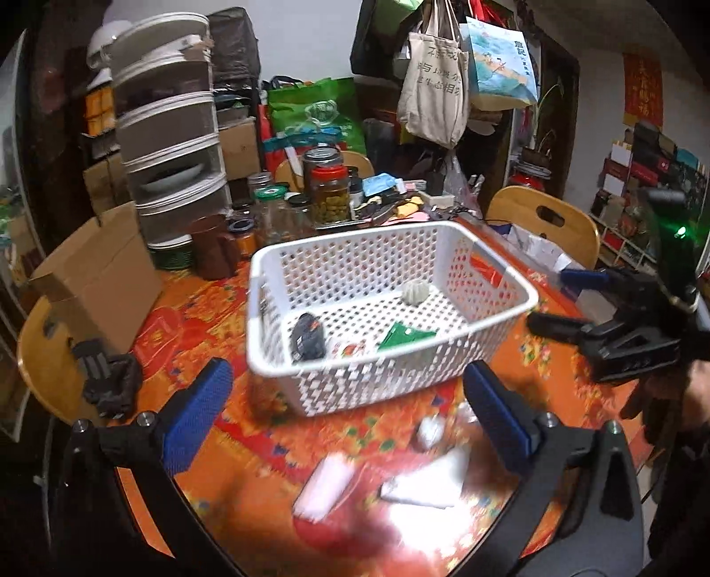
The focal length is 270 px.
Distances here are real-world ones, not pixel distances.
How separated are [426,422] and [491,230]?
0.57 m

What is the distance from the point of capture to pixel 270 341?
0.28m

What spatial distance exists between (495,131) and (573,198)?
236.9 centimetres

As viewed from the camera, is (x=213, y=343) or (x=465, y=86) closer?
(x=213, y=343)

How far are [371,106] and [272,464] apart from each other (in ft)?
4.55

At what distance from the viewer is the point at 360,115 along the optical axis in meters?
1.03

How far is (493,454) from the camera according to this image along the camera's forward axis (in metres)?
0.23

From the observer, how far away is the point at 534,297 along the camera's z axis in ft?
0.83

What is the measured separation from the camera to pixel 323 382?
0.22m

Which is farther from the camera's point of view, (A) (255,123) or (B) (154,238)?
(A) (255,123)

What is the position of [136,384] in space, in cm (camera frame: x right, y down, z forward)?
(-30.7, 15.1, 28.9)

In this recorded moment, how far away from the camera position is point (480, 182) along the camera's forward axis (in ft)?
3.02

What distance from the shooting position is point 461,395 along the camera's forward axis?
29.8 centimetres

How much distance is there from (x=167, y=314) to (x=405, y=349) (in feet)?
1.44

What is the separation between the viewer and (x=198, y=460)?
23.0 centimetres

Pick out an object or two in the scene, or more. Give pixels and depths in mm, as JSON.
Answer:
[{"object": "orange table", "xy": [213, 306], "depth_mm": 444}]

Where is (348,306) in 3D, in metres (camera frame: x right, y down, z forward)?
(0.002, 0.039, 0.423)

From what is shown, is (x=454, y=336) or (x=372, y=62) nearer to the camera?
(x=454, y=336)
